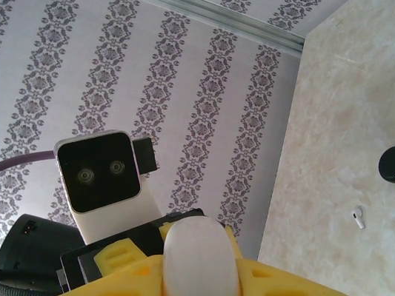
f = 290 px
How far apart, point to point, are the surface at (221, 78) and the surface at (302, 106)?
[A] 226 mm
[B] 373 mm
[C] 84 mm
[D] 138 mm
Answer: A
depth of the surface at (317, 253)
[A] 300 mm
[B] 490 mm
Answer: B
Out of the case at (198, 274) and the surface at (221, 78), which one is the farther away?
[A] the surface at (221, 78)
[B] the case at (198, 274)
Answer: A
